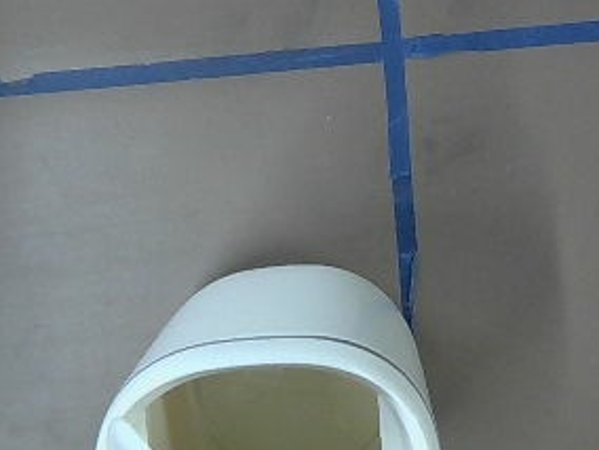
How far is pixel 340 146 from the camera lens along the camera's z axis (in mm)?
469

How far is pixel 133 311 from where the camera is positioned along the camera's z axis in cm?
49.8

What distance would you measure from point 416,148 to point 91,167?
15.7 cm

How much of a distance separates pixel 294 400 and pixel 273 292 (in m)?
0.095

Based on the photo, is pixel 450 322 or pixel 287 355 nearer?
pixel 287 355

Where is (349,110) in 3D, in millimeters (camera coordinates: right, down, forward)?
(24, -54, 464)

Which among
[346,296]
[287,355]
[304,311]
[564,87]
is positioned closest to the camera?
[287,355]

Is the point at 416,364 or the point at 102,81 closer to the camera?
the point at 416,364

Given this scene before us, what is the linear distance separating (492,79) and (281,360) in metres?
0.183

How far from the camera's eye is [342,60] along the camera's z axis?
458 mm

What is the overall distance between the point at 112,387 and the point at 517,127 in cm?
24.0

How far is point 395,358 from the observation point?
376 millimetres

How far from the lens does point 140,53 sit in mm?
464

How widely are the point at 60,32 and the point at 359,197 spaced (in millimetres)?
162

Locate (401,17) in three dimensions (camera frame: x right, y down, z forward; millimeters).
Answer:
(48, -97, 450)

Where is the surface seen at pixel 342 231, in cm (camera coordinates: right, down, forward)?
(2.1, 0.3, 47.9)

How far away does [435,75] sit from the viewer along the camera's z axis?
456 millimetres

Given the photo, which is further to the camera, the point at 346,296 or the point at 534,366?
the point at 534,366

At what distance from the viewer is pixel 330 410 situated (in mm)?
496

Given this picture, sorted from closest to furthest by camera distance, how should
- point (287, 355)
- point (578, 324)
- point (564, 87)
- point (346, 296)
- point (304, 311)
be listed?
point (287, 355) < point (304, 311) < point (346, 296) < point (564, 87) < point (578, 324)

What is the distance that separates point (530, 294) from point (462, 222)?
50mm

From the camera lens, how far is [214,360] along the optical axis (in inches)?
14.05

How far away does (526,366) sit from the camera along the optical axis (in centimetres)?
49.0
